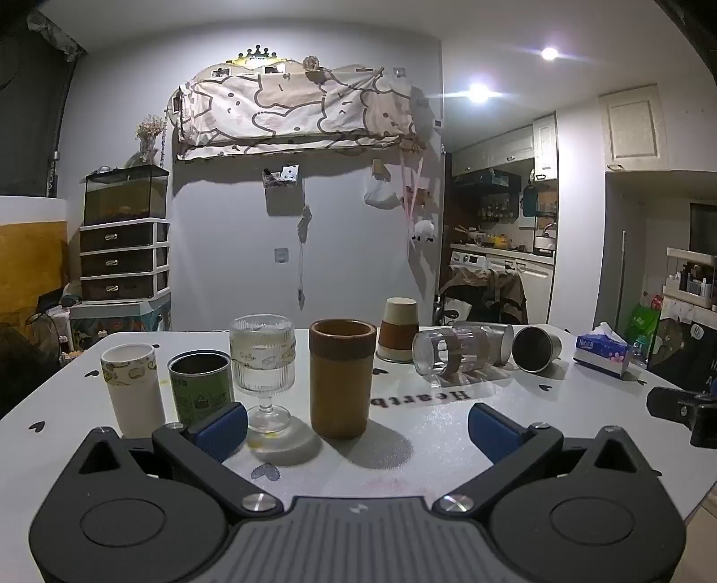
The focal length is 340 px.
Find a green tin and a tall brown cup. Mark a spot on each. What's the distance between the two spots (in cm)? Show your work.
Green tin: at (201, 386), depth: about 31.6 cm
Tall brown cup: at (341, 378), depth: about 34.2 cm
Offset across the image: about 14.5 cm
Depth offset = 34.2 - 31.6 = 2.6 cm
Distance = sqrt(offset across the image^2 + depth offset^2) = sqrt(14.5^2 + 2.6^2) = 14.7 cm
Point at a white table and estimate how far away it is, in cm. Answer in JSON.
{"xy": [416, 430], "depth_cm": 38.1}
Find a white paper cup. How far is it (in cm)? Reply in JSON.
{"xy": [132, 395], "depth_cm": 28.3}
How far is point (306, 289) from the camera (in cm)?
134.2
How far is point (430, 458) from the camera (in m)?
0.328
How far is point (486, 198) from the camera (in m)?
3.343
